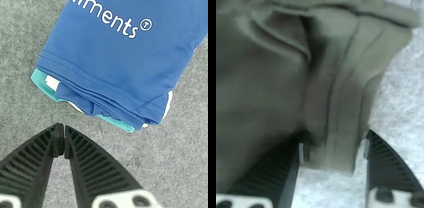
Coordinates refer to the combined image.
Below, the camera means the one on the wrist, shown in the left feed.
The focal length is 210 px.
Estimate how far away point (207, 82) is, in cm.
33.9
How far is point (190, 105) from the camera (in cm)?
33.9
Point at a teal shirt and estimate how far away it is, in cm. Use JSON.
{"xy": [46, 84], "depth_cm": 24.0}
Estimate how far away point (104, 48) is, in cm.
22.6
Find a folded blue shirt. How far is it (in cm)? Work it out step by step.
Location: (125, 53)
Edges: (62, 11), (182, 72)
Span in the image = √((182 − 62)² + (72 − 11)²) = 135 px
Real span ≈ 14.6 cm
Depth = focal length × real span ÷ span in the image = 210 × 14.6 ÷ 135 = 22.7 cm
